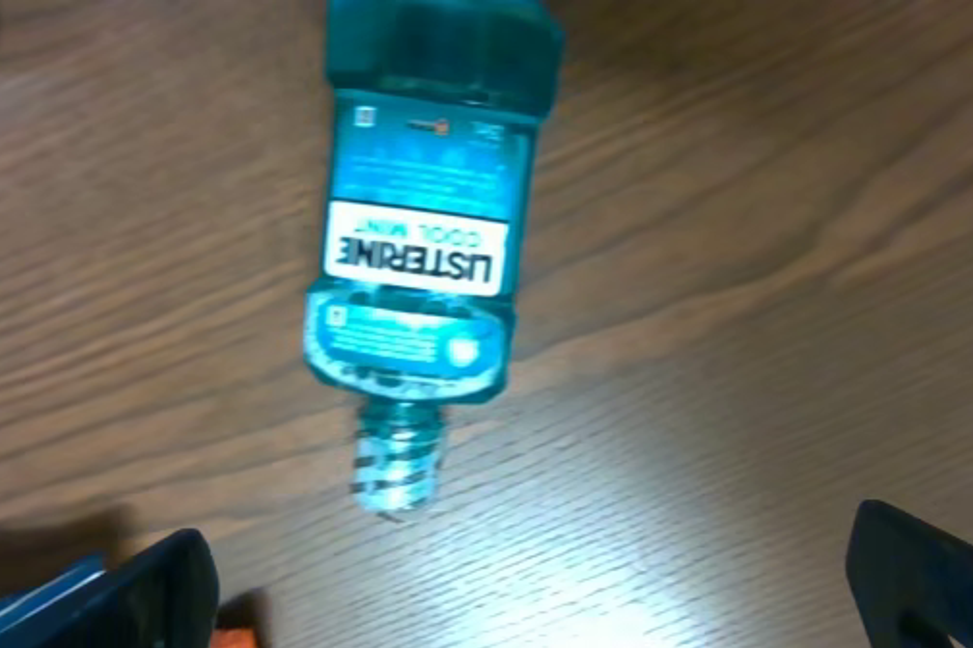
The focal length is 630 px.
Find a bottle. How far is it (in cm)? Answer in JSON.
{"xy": [439, 64], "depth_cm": 19.6}
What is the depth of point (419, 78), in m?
0.20
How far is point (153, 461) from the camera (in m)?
0.25
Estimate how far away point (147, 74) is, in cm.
22.7
